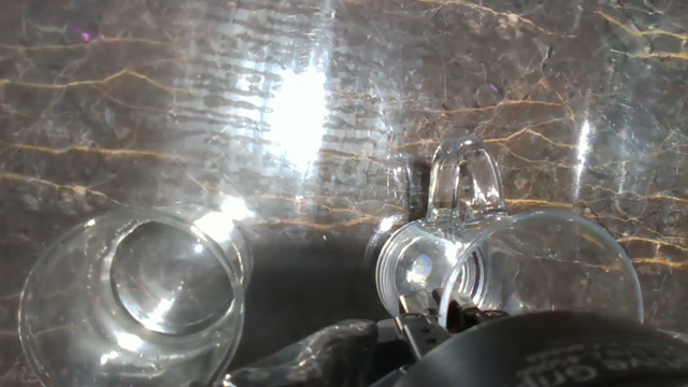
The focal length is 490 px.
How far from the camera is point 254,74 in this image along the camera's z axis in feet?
1.00

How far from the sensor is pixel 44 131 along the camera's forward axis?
0.29 metres

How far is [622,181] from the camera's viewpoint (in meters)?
0.34

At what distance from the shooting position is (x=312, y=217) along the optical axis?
1.026ft

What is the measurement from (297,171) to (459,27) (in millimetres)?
144

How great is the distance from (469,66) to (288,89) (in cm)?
12.1

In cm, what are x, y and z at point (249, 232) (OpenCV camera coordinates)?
(-6.4, 2.3, 30.7)

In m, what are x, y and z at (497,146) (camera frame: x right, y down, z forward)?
(0.099, -0.034, 0.330)

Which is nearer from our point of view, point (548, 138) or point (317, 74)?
point (317, 74)

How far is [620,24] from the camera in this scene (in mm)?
340

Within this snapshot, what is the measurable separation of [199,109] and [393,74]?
0.12 m

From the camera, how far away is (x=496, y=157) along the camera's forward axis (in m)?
0.33

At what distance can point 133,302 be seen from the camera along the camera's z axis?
29.8 centimetres

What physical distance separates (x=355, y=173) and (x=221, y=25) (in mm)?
123

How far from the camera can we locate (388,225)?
320 mm

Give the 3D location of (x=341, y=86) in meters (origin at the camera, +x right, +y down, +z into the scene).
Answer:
(-0.006, -0.071, 0.313)

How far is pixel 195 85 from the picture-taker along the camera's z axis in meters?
0.30

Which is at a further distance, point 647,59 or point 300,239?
point 647,59

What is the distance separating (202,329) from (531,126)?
0.827ft

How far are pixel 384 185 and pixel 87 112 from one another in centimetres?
18.6

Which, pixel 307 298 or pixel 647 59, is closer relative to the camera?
pixel 307 298
